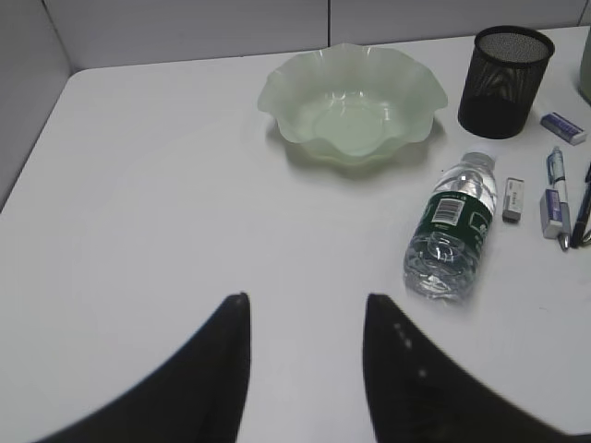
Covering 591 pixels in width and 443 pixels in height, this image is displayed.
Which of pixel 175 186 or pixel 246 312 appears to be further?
pixel 175 186

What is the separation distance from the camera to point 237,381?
10.3cm

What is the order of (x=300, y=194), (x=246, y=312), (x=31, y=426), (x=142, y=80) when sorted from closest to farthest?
(x=246, y=312) < (x=31, y=426) < (x=300, y=194) < (x=142, y=80)

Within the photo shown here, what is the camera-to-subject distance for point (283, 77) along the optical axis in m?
0.58

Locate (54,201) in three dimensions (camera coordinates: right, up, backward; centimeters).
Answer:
(-26.8, 0.3, -50.8)

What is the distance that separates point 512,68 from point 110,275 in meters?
0.45

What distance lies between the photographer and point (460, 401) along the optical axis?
0.235 ft

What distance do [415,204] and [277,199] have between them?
0.477ft

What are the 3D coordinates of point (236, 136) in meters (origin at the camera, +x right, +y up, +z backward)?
(-0.075, 0.086, -0.571)

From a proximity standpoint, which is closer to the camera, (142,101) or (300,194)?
(300,194)

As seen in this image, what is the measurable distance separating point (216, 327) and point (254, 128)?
0.50 meters

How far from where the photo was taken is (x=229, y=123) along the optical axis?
1.937ft

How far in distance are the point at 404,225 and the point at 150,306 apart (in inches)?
9.96

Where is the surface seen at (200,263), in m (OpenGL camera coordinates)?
(-0.092, -0.057, -0.439)

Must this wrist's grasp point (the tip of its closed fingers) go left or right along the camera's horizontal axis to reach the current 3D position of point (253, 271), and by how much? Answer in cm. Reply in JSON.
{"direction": "left", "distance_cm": 4.3}

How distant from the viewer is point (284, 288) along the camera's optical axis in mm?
414

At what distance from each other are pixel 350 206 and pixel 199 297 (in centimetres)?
17.9

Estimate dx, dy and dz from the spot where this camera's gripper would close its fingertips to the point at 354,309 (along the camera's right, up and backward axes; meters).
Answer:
(0.047, -0.056, -0.275)

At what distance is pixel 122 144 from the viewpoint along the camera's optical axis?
0.57m

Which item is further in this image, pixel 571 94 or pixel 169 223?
pixel 571 94

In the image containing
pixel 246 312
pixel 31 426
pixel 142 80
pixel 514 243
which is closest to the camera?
pixel 246 312

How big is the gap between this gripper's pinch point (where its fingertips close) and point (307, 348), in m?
0.27

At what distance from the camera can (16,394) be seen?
1.186ft

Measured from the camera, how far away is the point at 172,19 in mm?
658

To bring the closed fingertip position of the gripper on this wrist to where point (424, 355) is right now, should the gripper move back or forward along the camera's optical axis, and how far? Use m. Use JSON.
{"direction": "back", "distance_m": 0.033}

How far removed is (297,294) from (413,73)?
1.055 ft

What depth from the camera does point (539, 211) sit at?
0.46 m
